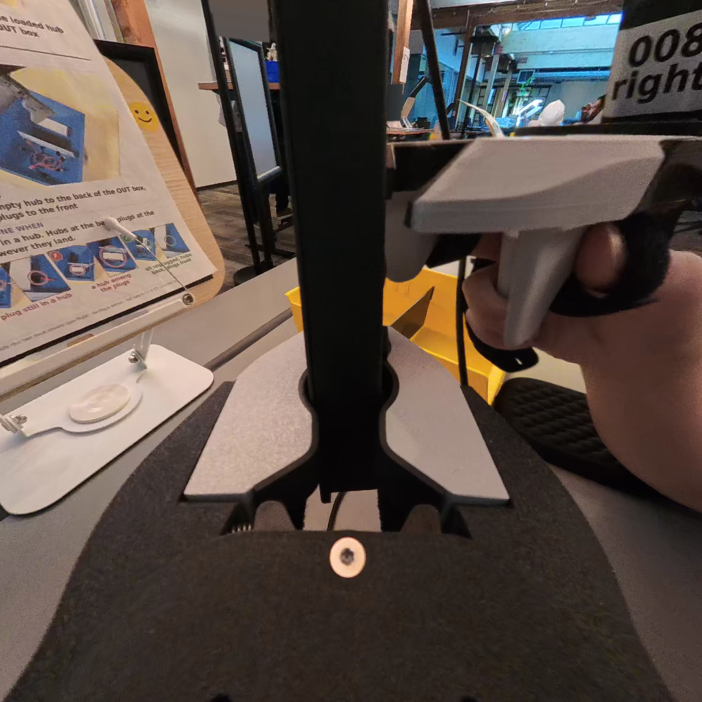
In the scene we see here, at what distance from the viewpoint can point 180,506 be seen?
0.06m

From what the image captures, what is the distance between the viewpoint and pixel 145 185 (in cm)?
29.6

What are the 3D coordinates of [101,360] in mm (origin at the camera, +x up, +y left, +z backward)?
(-15, 374, -441)

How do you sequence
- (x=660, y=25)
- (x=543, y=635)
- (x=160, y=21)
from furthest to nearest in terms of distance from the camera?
(x=160, y=21) → (x=660, y=25) → (x=543, y=635)

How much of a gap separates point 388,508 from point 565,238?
0.24 m

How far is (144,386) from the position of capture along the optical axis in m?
0.40

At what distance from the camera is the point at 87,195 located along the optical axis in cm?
25.9

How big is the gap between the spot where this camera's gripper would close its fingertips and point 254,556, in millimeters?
105

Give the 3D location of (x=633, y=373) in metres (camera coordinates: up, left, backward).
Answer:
(-0.015, -0.184, -0.192)

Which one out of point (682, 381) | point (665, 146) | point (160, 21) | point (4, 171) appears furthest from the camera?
point (160, 21)

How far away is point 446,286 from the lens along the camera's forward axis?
0.48 m

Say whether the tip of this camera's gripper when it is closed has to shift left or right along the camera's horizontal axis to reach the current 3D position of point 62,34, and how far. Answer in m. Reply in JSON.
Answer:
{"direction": "left", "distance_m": 0.240}

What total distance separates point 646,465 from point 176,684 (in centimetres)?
35.6

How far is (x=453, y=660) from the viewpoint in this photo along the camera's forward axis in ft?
0.13

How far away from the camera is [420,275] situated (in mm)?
498

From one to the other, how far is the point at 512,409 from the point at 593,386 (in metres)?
0.15

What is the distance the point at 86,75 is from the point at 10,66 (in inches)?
1.97

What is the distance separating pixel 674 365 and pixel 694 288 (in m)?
0.07

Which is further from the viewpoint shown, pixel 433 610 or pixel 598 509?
pixel 598 509

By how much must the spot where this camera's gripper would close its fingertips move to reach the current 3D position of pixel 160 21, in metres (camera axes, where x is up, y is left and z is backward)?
(3.926, 2.278, -3.375)

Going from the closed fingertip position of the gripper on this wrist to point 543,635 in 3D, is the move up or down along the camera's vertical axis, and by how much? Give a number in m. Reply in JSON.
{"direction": "down", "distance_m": 0.049}

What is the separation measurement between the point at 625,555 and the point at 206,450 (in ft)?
1.23

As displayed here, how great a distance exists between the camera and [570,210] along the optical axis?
6.4 centimetres

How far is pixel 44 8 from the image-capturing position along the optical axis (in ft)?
0.79

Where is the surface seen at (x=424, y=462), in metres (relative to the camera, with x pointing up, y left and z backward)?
(-0.026, -0.017, -0.069)

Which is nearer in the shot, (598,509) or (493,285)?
(493,285)

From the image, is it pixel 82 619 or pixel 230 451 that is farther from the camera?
pixel 230 451
